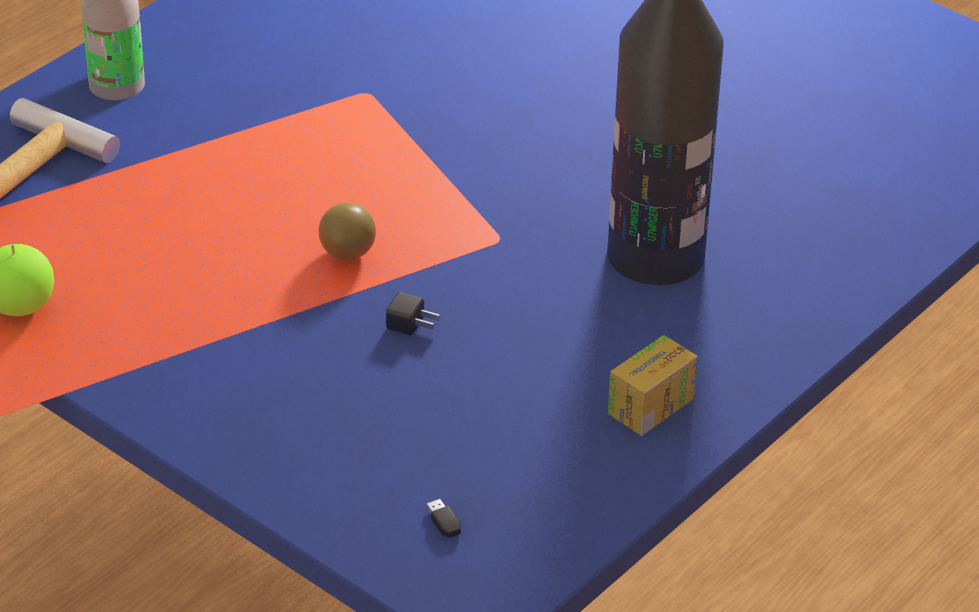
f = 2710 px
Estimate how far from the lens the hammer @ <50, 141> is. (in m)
2.51 metres
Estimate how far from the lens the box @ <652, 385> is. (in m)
2.22 metres
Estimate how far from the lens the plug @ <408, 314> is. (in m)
2.33 metres
